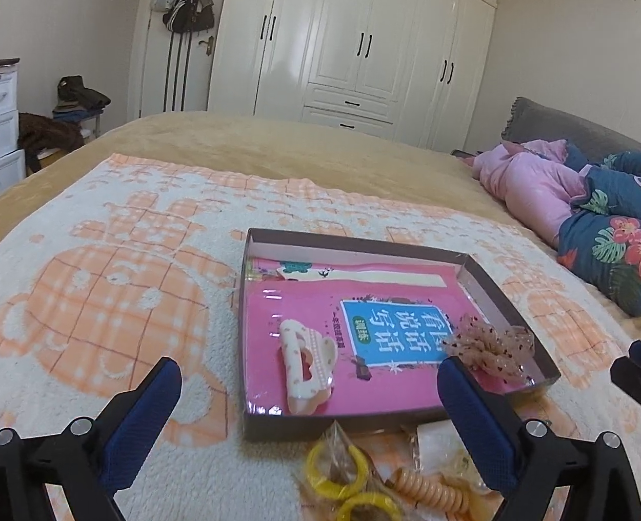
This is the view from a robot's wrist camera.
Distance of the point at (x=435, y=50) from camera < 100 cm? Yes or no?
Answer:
No.
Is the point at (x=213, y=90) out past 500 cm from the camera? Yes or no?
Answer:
No.
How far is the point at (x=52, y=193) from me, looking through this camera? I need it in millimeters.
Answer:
Approx. 390 mm.
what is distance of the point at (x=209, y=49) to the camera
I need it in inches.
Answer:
Approx. 93.8 in.
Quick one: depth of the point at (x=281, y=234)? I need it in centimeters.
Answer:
Approx. 35.5 cm.
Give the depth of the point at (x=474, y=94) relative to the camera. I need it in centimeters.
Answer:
Approx. 246.1 cm.
